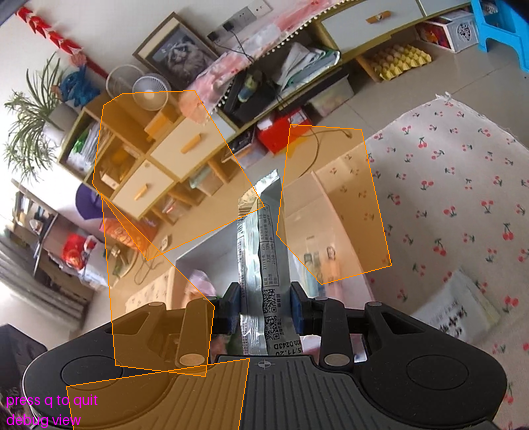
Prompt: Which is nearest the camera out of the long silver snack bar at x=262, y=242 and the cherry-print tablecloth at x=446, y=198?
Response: long silver snack bar

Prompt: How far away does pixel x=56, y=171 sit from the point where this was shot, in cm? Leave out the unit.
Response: 118.3

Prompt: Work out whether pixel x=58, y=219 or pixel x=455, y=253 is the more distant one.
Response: pixel x=58, y=219

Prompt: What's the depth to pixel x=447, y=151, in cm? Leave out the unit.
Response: 22.0

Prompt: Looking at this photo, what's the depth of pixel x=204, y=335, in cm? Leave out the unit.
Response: 6.8

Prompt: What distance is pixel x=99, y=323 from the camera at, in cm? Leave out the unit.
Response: 156.3

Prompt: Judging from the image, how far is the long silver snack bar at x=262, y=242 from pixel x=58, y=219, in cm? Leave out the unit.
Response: 219.6

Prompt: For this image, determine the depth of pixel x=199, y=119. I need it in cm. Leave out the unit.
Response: 91.1

